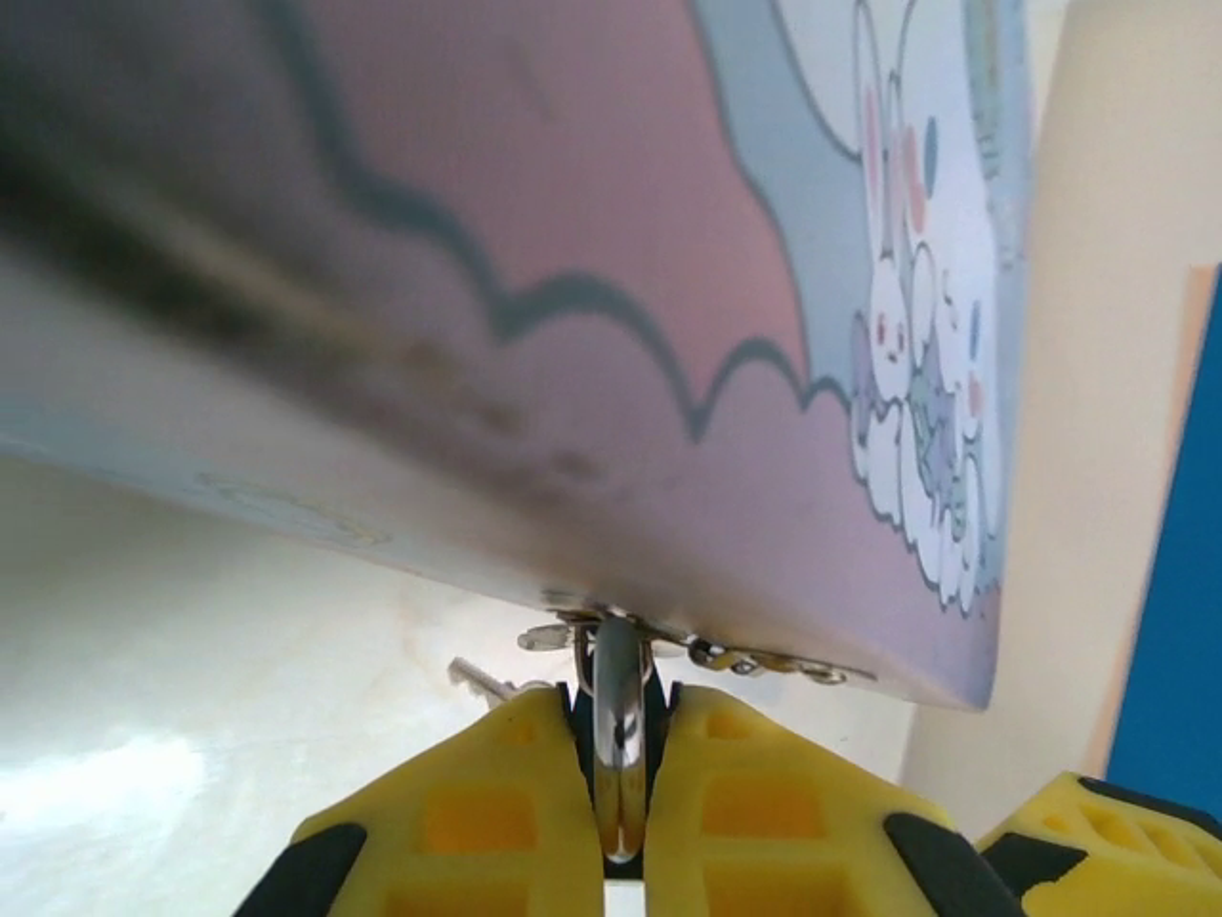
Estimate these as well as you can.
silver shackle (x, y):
(615,736)
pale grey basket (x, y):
not in this picture
